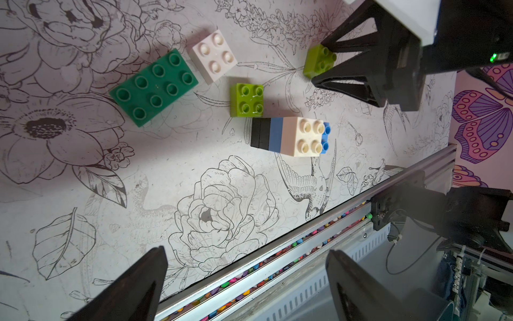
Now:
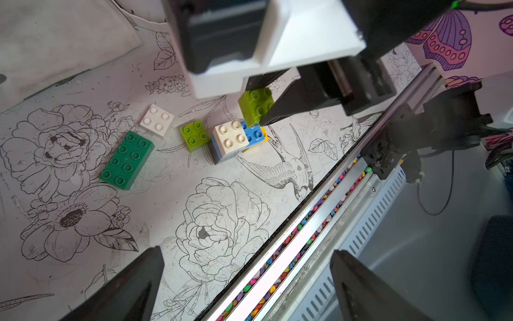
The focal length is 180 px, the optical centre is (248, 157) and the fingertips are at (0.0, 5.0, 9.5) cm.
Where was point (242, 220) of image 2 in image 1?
[249, 218]
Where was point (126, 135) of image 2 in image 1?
[169, 52]
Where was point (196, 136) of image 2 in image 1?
[251, 104]
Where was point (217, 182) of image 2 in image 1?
[244, 167]
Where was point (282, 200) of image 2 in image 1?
[293, 213]
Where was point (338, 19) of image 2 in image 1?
out of view
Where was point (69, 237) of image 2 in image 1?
[34, 152]
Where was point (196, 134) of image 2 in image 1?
[252, 101]
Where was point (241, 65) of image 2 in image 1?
out of view
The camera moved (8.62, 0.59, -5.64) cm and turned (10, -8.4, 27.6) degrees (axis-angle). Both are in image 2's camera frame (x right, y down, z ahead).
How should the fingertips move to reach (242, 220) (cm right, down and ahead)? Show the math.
Same point in image 1: (249, 218)
Lens distortion: small
Without the rotation = (249, 218) rotated by (-10, 8.4, -27.6) degrees = (315, 241)
Parallax in x = 315 - 242 = 73 px
Pixels from centre = 315 - 248 = 67 px
Depth = (focal length × move right - pixels from centre × move ahead) / parallax = (180 × 8.62 - 67 × (-5.64)) / 73 = (1551.6 - (-377.88)) / 73 = 1929.48 / 73 = 26.4 cm
Right of the camera ≈ -1.0 cm
Down from the camera ≈ 8.6 cm
Offset = (right, down, depth) - fingertips = (-1.0, 8.6, 26.4) - (0.0, 5.0, 9.5) = (-1.0, 3.6, 16.9) cm
Between the fingers? no
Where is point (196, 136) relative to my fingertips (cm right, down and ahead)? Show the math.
Same point in image 1: (251, 104)
Lens distortion: small
Without the rotation = (251, 104) rotated by (-10, 8.4, -27.6) degrees = (259, 134)
Parallax in x = 259 - 196 = 63 px
Pixels from centre = 259 - 248 = 11 px
Depth = (focal length × move right - pixels from centre × move ahead) / parallax = (180 × 8.62 - 11 × (-5.64)) / 63 = (1551.6 - (-62.04)) / 63 = 1613.64 / 63 = 25.6 cm
Right of the camera ≈ -7.4 cm
Down from the camera ≈ -2.8 cm
Offset = (right, down, depth) - fingertips = (-7.4, -2.8, 25.6) - (0.0, 5.0, 9.5) = (-7.4, -7.8, 16.1) cm
Between the fingers? no
